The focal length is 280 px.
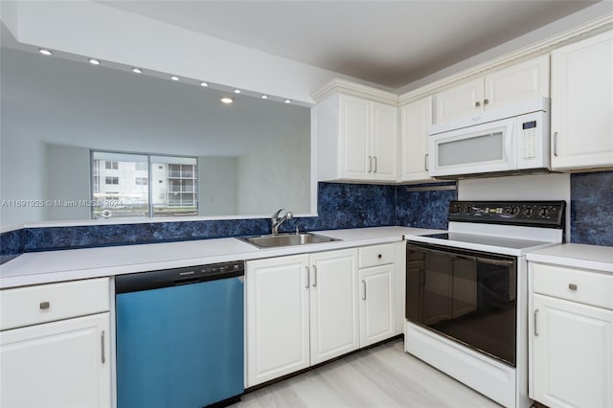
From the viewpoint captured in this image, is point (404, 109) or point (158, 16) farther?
point (404, 109)

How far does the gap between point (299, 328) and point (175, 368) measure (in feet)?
2.37

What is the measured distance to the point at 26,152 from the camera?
435cm

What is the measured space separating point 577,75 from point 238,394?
101 inches

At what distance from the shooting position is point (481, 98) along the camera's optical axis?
6.37ft

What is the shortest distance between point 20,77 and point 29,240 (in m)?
2.14

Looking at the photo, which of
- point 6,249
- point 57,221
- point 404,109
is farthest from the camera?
point 404,109

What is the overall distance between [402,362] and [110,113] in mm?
4553

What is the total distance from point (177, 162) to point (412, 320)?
283 inches

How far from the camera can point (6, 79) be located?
2742mm

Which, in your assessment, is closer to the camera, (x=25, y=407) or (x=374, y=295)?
(x=25, y=407)

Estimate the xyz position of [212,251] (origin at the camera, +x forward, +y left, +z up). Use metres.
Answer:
(1.61, 0.54, -0.27)

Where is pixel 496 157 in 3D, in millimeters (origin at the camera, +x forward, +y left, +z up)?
(1812, -1238, 303)

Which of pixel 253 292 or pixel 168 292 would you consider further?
pixel 253 292

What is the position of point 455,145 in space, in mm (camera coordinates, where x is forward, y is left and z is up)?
(2049, -1097, 434)

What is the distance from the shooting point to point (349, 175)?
2303 millimetres

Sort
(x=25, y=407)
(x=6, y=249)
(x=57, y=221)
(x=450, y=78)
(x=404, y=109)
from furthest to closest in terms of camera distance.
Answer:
(x=404, y=109) → (x=450, y=78) → (x=57, y=221) → (x=6, y=249) → (x=25, y=407)

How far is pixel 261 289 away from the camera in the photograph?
5.41ft

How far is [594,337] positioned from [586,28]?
1560mm

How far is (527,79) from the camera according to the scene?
1717 millimetres

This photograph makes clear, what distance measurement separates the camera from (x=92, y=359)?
122cm

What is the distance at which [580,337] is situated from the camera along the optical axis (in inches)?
52.0

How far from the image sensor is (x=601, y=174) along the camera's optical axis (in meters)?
1.67
